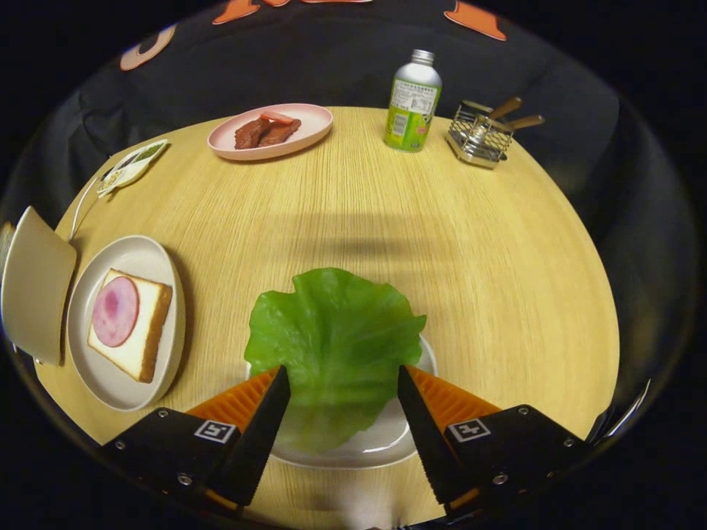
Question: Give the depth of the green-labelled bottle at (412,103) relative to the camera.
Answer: 24.1 cm

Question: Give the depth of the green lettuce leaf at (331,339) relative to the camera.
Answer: 14.4 cm

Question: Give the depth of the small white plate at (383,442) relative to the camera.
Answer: 13.2 cm

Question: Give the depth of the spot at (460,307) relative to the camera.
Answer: 20.1 cm

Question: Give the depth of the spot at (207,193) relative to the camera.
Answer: 26.0 cm

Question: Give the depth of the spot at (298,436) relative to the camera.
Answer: 11.6 cm

